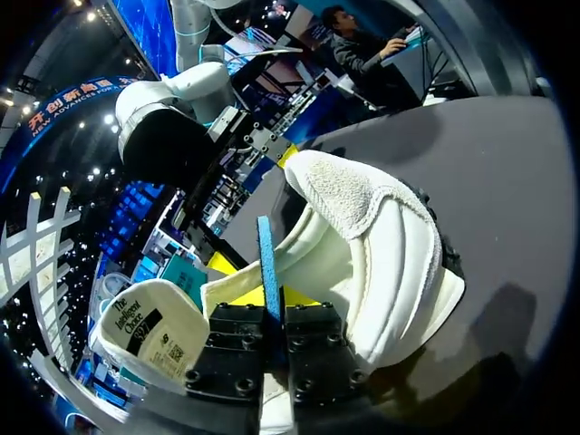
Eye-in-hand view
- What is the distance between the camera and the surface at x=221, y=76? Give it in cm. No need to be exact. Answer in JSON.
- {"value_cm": 24}
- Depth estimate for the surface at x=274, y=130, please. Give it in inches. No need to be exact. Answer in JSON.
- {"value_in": 90}
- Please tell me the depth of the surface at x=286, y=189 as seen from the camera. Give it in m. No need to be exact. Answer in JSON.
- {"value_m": 0.50}
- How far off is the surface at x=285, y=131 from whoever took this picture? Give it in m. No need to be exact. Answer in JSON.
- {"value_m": 2.26}
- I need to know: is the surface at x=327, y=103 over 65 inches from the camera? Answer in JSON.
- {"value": true}
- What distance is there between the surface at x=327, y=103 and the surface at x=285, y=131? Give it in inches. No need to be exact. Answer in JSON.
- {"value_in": 28}
